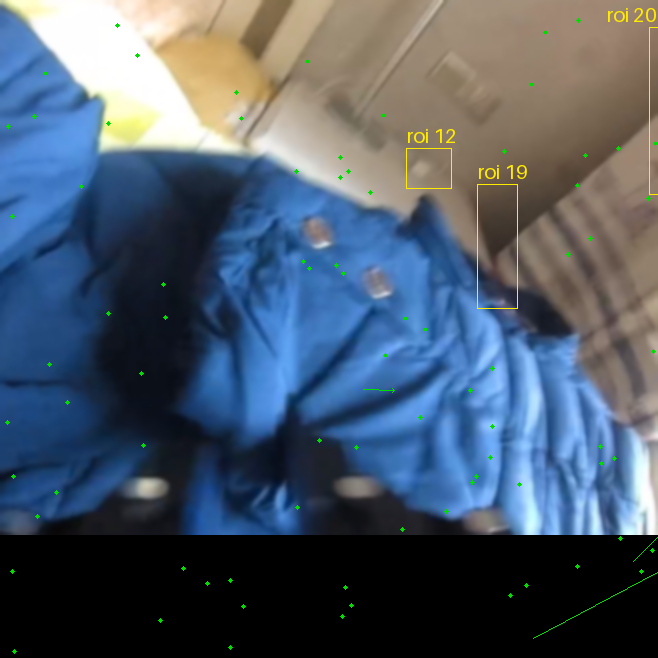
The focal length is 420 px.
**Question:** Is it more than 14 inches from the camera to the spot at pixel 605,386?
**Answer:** yes

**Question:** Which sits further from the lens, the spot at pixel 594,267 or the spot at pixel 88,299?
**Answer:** spot at pixel 594,267

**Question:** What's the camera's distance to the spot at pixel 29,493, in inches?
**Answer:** 2.5

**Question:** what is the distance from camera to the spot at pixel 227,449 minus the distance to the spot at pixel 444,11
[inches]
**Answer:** -24.8

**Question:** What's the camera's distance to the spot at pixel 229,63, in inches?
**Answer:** 26.5

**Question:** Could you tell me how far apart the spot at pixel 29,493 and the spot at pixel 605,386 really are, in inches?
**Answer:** 29.4

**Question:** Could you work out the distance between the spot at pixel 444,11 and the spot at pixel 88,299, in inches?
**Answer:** 34.8

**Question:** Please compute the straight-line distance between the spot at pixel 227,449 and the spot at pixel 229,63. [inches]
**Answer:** 28.6

